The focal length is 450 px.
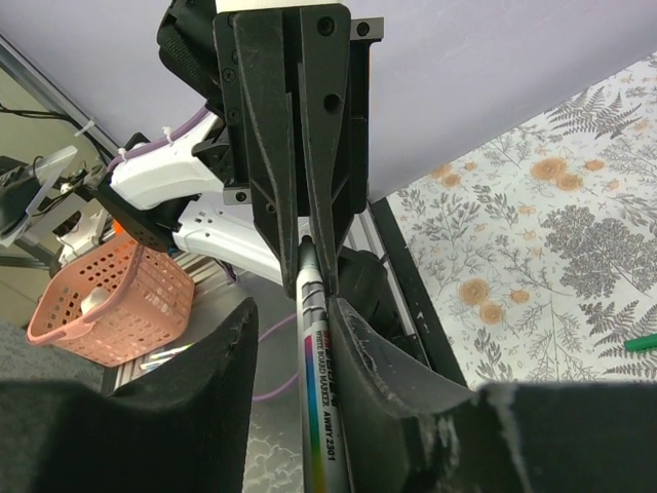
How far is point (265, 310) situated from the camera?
2.492ft

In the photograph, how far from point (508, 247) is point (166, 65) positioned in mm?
483

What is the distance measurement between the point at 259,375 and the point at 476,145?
550mm

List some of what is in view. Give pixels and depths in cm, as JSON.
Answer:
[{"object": "small green cap", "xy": [650, 340], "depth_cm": 45.3}, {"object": "pink basket", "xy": [114, 298], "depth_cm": 69.9}]

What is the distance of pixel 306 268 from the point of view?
0.173 m

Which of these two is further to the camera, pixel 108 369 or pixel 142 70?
pixel 108 369

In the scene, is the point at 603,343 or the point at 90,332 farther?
the point at 90,332

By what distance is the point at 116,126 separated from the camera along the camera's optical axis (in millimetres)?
677

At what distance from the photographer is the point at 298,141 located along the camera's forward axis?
0.643 feet

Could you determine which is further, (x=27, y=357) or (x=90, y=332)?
(x=27, y=357)

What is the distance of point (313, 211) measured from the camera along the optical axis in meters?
0.181

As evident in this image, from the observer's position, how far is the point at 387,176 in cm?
83.1

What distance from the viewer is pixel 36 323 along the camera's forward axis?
81.1cm

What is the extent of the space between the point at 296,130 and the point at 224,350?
127 mm

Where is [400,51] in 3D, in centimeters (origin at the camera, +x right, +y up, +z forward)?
(10.8, 29.4, 68.0)

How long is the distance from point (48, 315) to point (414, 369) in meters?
0.959

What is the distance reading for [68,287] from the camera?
2.966 feet

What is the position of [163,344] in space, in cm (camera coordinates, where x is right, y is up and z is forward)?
(-31.7, -18.9, 82.9)
